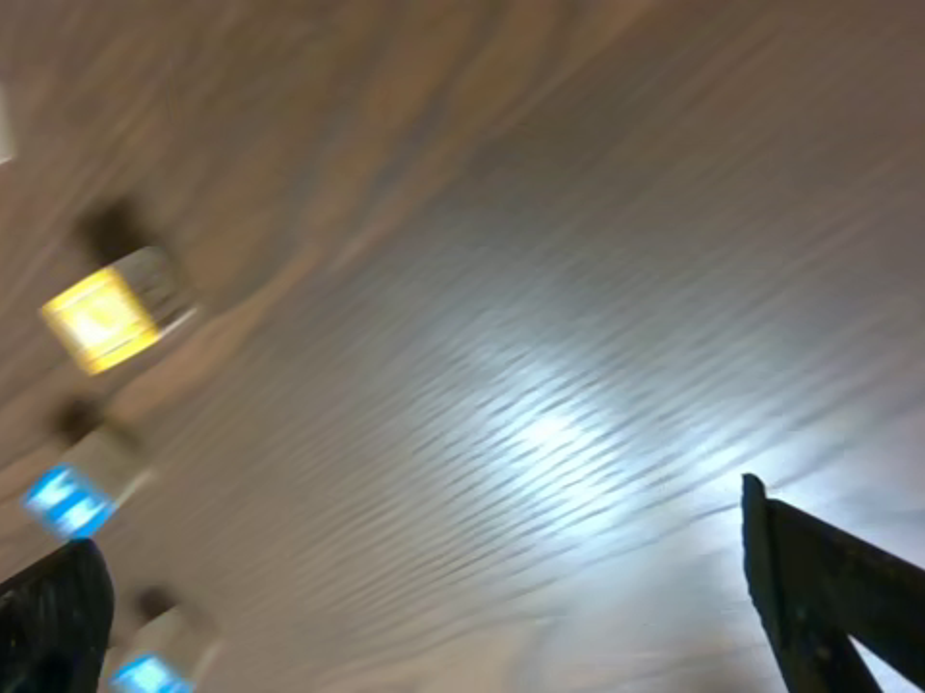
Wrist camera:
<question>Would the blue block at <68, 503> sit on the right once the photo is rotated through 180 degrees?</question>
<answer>yes</answer>
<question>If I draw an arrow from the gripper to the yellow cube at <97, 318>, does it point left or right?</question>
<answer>left</answer>
